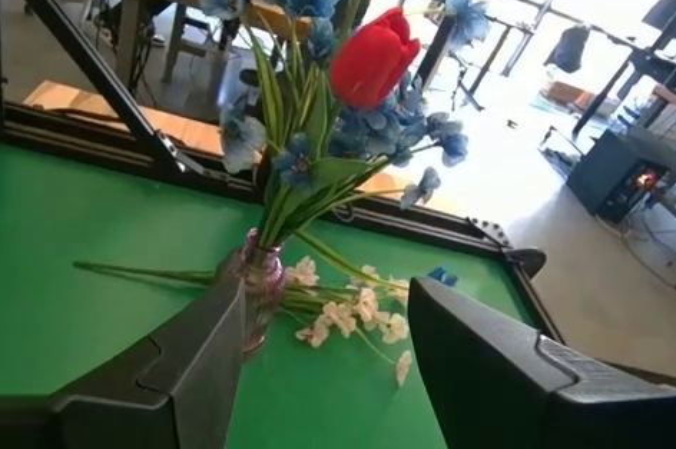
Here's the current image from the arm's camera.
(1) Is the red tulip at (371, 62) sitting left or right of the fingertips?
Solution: right
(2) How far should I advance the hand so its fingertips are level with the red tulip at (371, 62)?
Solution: roughly 13.0 cm
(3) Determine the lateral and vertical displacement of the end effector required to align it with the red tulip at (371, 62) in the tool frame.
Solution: right 2.5 cm / up 4.9 cm
